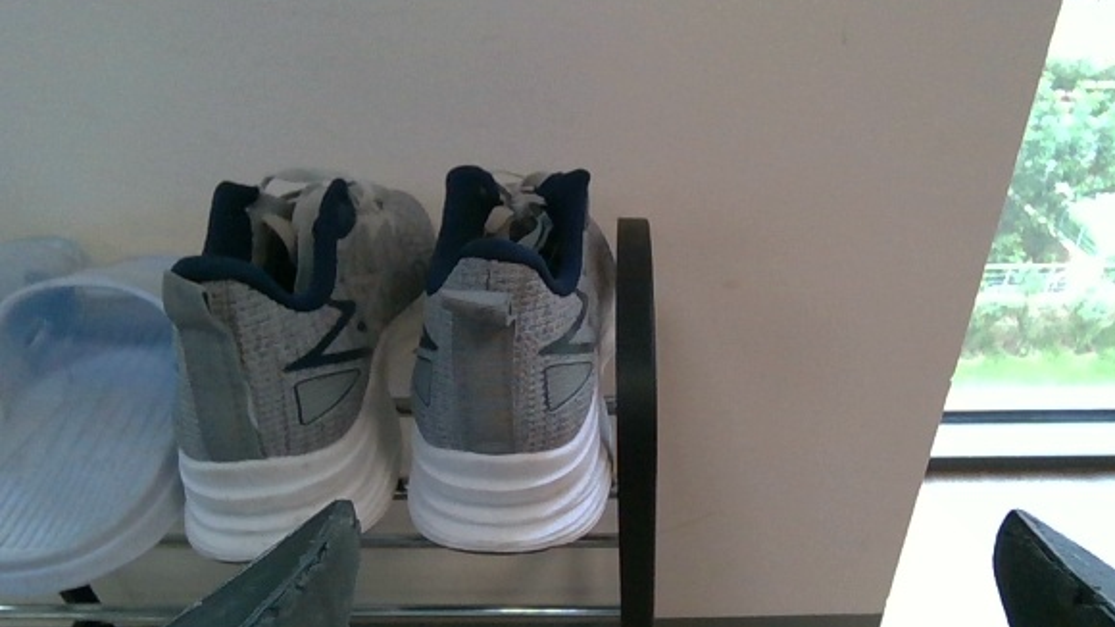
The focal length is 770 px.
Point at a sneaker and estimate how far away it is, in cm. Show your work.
Position in the image: (510, 429)
Opposite edges: (508, 551), (514, 190)
Span in pixels = sqrt((514 - 508)^2 + (551 - 190)^2) = 361 px
Physical span ≈ 14.6 cm
Distance from the camera = focal length * physical span / span in pixels = 770 * 14.6 / 361 = 31.1 cm
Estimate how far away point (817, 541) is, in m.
0.665
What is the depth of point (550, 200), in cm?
31.6
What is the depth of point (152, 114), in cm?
44.4
